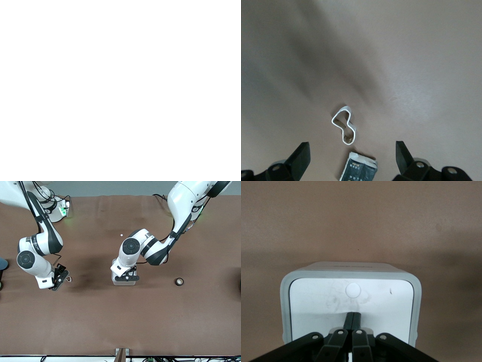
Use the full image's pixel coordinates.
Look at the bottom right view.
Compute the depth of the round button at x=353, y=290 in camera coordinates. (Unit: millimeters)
155 millimeters from the camera.

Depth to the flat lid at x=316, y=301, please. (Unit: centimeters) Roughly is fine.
15 centimeters or so.

